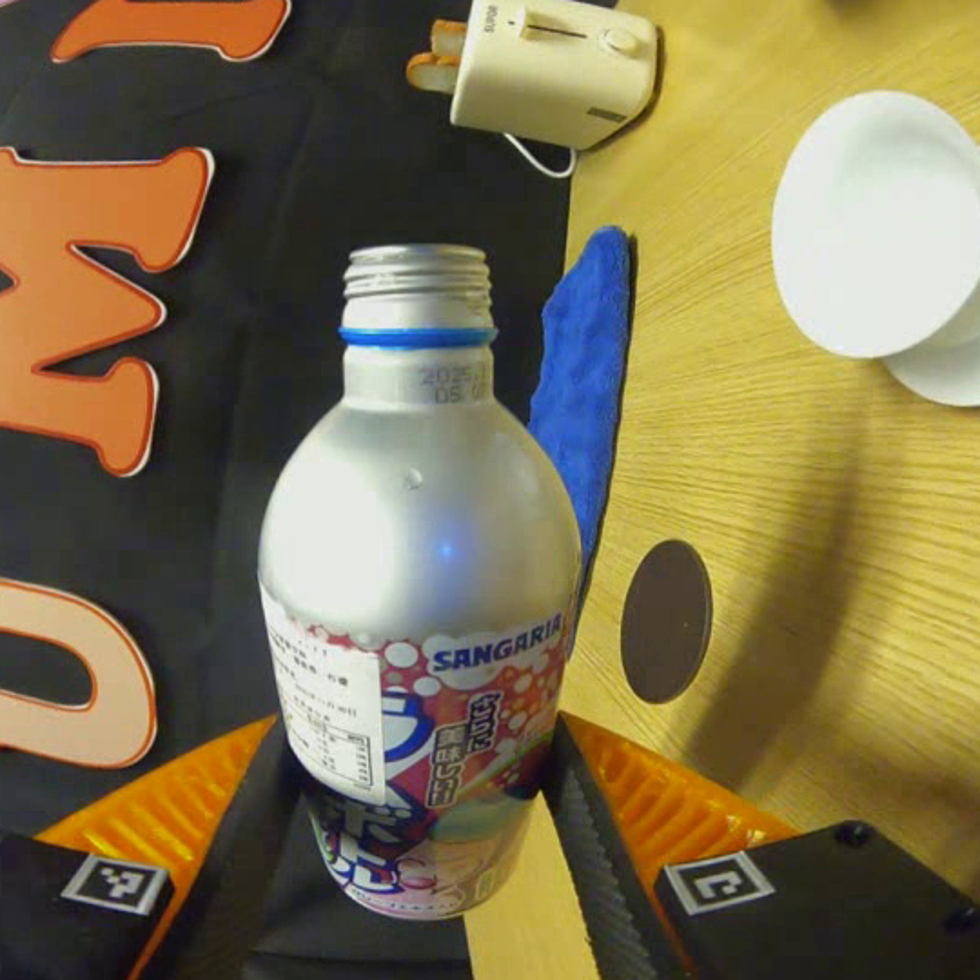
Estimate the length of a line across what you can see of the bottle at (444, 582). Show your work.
Actual span ≈ 5.5 cm
Endpoints: (260, 582), (576, 582)
Apparent span = 576 - 260 = 316 px
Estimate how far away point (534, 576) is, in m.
0.093
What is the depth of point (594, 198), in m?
0.468
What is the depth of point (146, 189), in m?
0.454
